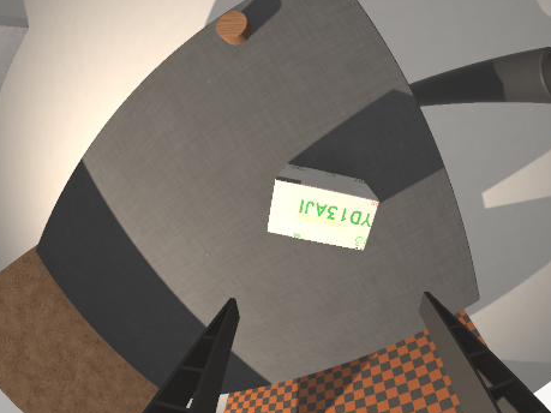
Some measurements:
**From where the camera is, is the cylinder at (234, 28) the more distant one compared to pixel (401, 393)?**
No

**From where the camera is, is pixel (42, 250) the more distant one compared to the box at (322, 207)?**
Yes

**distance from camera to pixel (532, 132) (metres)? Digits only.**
0.774

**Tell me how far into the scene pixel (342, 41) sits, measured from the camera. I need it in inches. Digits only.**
9.3

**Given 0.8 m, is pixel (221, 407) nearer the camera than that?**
No

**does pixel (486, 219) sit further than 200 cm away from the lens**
No

